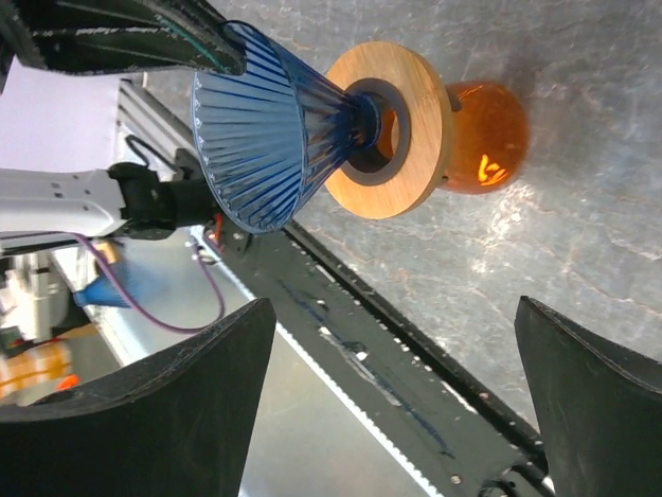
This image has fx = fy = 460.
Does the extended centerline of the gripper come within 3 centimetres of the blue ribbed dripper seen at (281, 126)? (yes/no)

No.

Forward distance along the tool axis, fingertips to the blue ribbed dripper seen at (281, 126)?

Around 12.4 centimetres.

